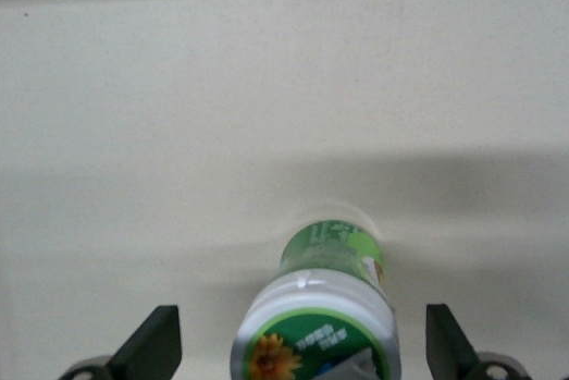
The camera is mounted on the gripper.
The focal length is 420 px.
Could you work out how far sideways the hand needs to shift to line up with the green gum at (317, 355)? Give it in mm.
5 mm right
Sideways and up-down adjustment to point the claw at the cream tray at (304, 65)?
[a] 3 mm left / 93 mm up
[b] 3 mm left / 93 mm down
a
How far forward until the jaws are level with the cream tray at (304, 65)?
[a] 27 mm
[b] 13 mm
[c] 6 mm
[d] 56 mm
d
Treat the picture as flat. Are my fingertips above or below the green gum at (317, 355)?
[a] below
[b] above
b
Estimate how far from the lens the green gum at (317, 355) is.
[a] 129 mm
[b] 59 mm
a
